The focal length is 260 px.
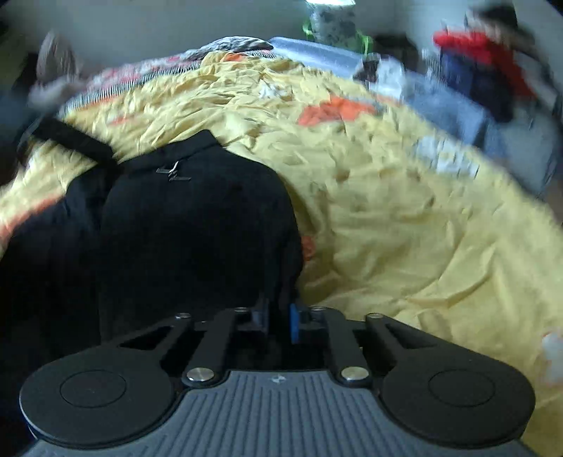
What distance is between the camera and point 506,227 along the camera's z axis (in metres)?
0.208

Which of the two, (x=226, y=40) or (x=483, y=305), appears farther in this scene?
(x=226, y=40)

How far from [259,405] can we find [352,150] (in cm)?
29.9

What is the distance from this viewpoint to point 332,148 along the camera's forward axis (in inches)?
11.61

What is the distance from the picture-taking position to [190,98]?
0.429 meters

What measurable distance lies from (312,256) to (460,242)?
0.143 meters

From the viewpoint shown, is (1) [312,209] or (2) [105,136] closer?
(1) [312,209]

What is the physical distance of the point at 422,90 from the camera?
583mm

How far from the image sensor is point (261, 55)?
728mm

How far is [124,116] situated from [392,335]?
0.531 m

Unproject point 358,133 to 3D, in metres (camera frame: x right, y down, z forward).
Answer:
(0.107, -0.142, 0.328)

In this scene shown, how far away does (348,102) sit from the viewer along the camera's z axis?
410 millimetres

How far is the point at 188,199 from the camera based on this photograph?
0.207 meters

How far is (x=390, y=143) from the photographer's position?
0.313 m

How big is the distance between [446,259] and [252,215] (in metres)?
0.160

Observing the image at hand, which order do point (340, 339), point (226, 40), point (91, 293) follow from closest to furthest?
1. point (340, 339)
2. point (91, 293)
3. point (226, 40)

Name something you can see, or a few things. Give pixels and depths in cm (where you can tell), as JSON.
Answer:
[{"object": "pants", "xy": [197, 224], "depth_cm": 18.4}, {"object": "logo", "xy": [174, 174], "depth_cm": 23.9}, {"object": "narrow black band", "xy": [76, 140]}]

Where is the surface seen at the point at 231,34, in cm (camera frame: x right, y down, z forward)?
(-36.1, -152.6, 152.2)
